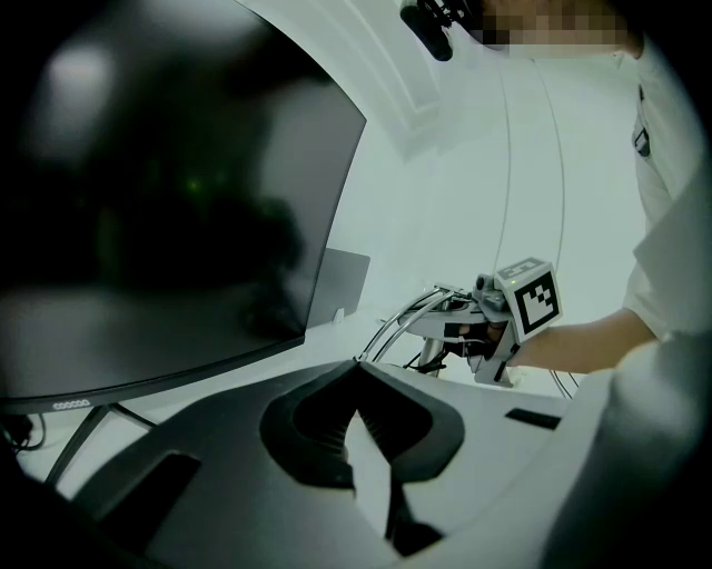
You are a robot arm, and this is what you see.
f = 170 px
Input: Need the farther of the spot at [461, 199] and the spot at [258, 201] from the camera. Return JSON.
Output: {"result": "spot at [461, 199]"}
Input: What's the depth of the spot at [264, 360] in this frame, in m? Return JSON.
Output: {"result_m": 0.311}
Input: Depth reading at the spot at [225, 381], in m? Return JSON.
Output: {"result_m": 0.225}
